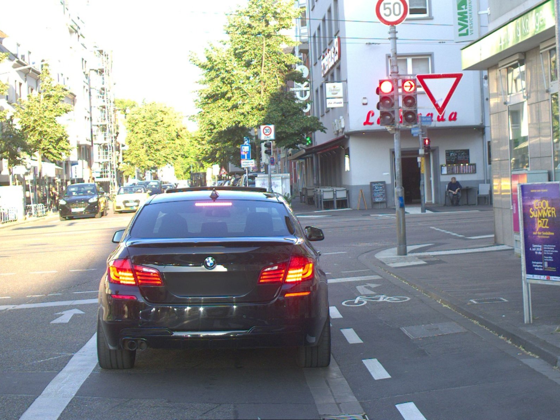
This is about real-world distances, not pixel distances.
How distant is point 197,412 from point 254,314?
3.23ft

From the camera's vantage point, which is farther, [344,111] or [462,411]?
[344,111]

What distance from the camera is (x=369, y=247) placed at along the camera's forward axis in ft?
79.7

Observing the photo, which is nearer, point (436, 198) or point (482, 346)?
point (482, 346)

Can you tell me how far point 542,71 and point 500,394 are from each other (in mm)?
11927

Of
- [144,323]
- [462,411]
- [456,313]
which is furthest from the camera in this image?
[456,313]

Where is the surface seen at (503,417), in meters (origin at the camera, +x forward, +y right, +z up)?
(7.53, 1.40, -1.29)

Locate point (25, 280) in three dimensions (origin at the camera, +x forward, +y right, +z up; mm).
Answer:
(18995, -4046, -1113)

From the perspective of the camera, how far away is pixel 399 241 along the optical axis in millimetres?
25701

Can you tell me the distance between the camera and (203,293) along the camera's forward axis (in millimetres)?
8877

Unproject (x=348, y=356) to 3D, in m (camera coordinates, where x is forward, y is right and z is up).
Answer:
(10.46, 0.60, -1.27)

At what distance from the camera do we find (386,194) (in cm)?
5014

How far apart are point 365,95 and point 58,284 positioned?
1306 inches

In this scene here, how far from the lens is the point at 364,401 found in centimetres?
849

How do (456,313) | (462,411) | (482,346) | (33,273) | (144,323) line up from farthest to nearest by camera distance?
(33,273) > (456,313) > (482,346) > (144,323) > (462,411)

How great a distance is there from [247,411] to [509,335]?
3.30 m

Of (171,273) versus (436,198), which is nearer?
(171,273)

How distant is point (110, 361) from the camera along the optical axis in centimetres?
960

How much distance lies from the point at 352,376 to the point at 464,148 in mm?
41602

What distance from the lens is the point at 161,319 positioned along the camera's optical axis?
8.80m

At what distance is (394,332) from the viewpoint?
463 inches

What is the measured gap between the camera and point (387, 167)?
50231 mm

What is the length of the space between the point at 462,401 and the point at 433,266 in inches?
424
